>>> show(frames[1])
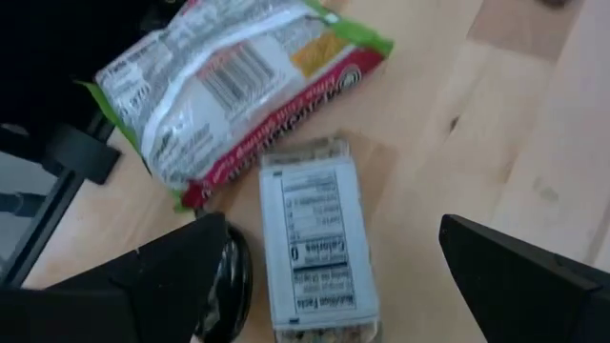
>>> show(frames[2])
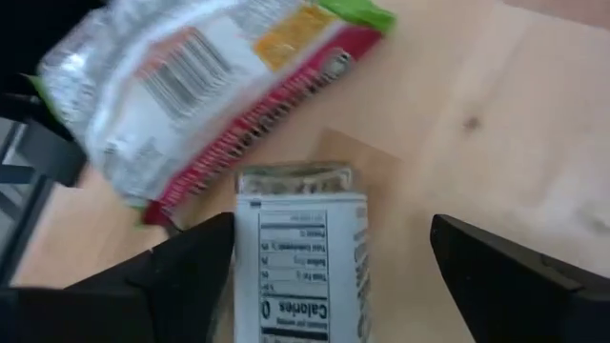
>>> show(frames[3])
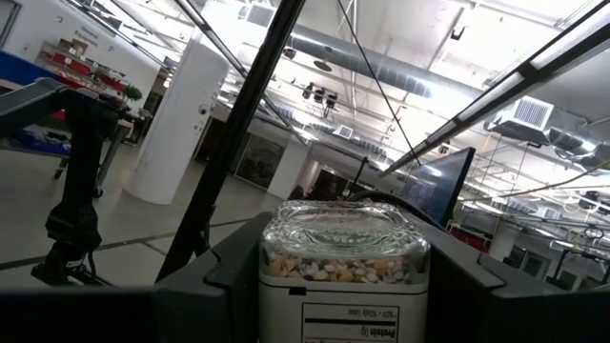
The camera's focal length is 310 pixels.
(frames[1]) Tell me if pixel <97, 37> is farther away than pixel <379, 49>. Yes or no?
yes

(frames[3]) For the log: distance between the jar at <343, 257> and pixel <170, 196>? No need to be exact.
approximately 465 cm

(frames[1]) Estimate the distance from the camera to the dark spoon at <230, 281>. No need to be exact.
approximately 14 cm

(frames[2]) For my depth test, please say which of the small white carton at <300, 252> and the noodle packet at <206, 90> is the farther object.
the noodle packet

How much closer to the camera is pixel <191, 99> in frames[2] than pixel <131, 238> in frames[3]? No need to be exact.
290 cm

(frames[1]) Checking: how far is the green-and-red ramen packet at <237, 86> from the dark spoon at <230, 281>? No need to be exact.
approximately 9 cm

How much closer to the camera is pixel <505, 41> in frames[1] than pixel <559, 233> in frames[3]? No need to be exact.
430 cm

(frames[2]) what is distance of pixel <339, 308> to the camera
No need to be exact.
approximately 9 cm

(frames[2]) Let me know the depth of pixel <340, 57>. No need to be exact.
approximately 13 cm

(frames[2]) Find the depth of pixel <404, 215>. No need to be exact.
approximately 13 cm

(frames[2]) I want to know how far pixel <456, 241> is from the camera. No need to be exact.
approximately 9 cm

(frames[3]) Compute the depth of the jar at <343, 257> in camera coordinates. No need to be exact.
approximately 7 cm

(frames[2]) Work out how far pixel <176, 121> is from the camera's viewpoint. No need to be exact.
approximately 12 cm

